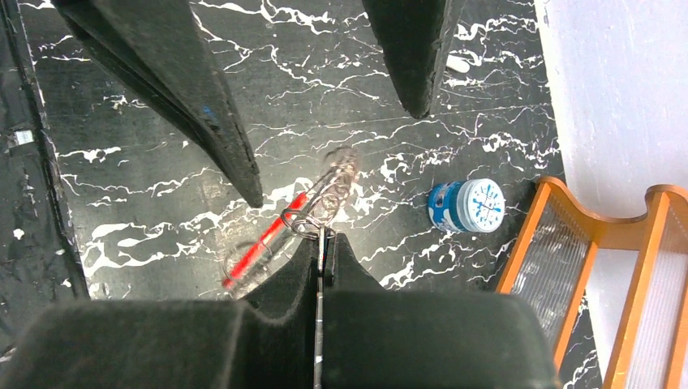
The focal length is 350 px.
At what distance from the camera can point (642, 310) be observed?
400 mm

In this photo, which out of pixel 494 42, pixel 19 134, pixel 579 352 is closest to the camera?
pixel 19 134

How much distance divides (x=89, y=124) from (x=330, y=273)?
297 millimetres

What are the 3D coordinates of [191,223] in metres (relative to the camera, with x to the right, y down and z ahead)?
(-0.141, 0.023, 0.323)

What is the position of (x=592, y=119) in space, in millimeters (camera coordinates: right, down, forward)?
(418, -133, 587)

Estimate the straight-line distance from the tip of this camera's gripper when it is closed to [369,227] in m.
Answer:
0.270

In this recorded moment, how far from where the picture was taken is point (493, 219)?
1.372ft

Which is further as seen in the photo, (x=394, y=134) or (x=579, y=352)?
(x=579, y=352)

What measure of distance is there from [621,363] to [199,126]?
47.6 centimetres

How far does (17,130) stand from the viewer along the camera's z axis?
0.270 meters

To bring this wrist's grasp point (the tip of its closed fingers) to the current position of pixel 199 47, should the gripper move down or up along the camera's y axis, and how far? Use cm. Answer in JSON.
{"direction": "up", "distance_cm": 5.3}

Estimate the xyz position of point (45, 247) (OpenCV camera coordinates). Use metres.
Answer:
(-0.235, 0.039, 0.274)

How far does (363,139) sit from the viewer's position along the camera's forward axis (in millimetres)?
418

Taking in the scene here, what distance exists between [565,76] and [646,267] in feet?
1.166

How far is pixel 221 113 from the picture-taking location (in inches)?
3.74

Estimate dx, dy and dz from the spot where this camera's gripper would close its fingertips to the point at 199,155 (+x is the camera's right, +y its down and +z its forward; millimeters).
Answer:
(-129, -58, 181)

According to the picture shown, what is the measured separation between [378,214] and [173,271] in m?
0.228

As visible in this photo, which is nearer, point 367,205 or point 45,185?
point 45,185

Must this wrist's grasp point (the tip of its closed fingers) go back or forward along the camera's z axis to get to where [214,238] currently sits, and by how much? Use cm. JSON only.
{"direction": "forward", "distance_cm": 18.3}

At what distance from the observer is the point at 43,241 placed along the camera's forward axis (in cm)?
27.3

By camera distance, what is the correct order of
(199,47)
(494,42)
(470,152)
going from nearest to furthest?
(199,47) → (470,152) → (494,42)

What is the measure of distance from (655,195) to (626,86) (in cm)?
19.6

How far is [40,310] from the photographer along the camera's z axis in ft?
0.887

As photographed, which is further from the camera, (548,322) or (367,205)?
(548,322)

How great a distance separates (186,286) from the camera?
318 mm

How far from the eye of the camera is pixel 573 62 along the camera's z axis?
1.950ft

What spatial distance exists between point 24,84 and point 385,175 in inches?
13.61
